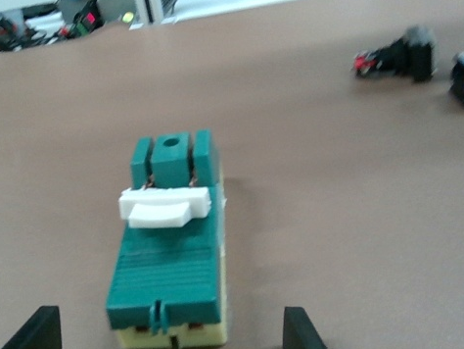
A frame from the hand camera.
Input: What does the white toggle at column 166, row 209 measure lengthwise (mm)? Return JSON.
Output: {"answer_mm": 42}
Input: the depth at the white toggle at column 166, row 209 (mm)? Return JSON.
Output: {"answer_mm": 166}
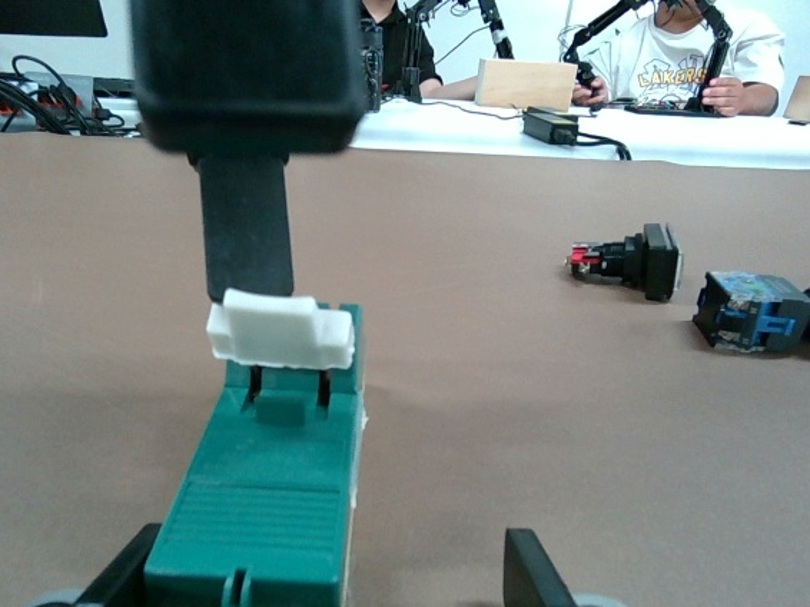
Input: the depth at the load switch at column 272, row 486 (mm)? Return JSON.
Output: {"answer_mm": 141}
